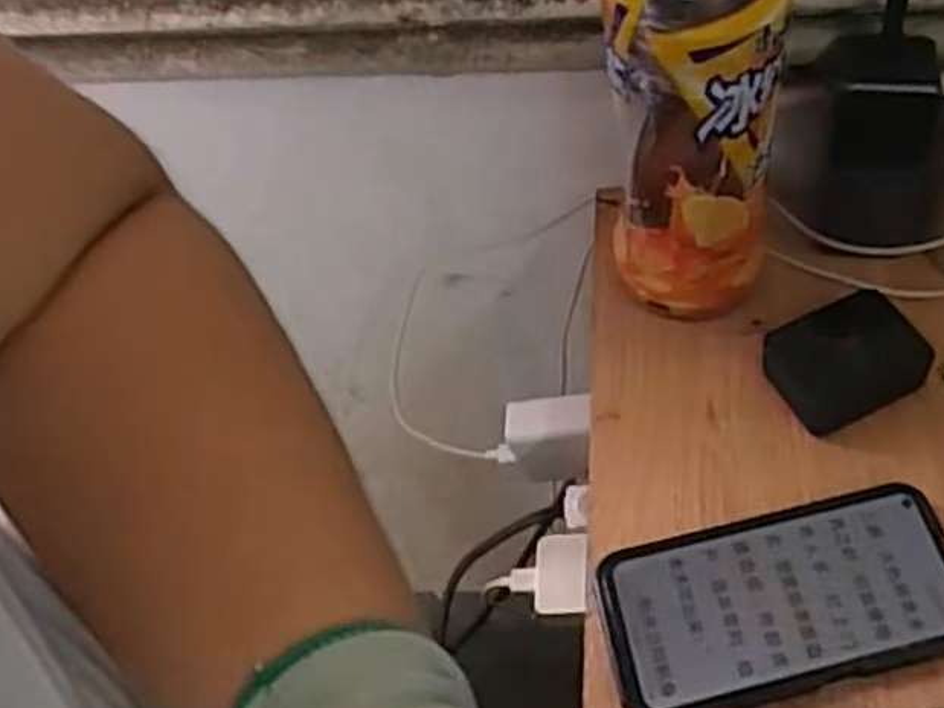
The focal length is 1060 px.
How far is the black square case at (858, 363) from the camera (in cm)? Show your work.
Endpoints: (778, 394), (914, 326)
Physical size ≈ 8.0 cm
Size in the image = √((914 - 778)² + (394 - 326)²) = 152 px
Depth = focal length · physical size / size in the image = 1060 · 8.0 / 152 = 55.8 cm
